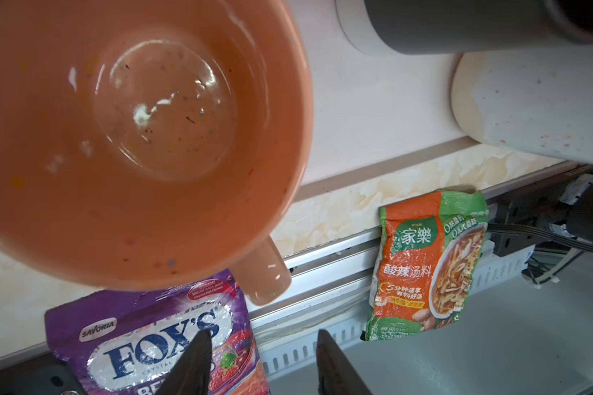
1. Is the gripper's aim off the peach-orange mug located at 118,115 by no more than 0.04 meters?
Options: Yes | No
No
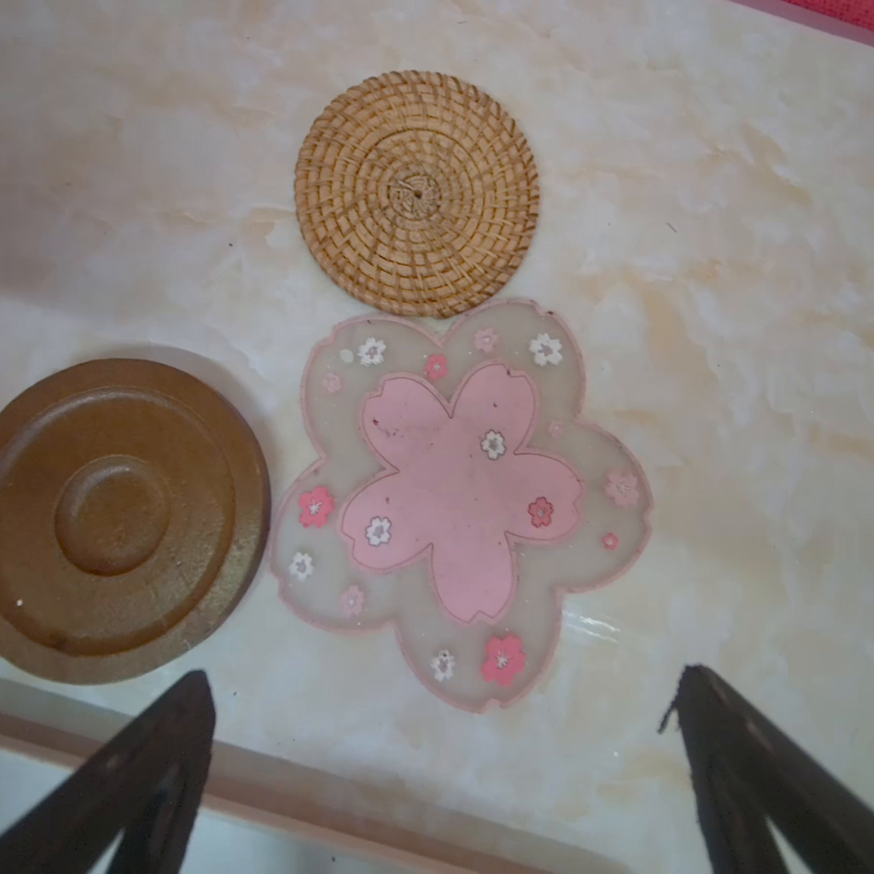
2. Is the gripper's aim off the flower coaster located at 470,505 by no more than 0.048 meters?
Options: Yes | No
Yes
